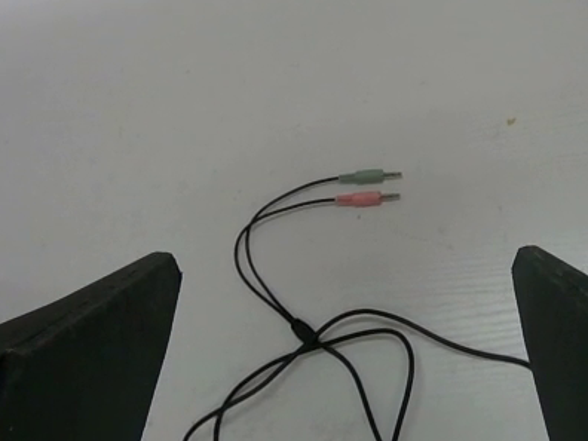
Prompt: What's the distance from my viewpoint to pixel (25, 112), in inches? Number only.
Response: 23.3

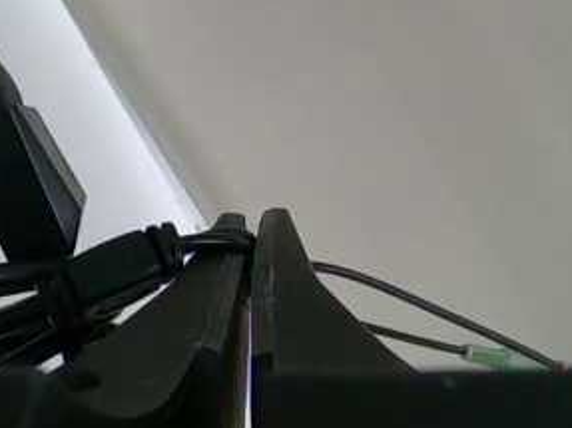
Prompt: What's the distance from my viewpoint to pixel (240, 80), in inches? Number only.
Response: 23.1

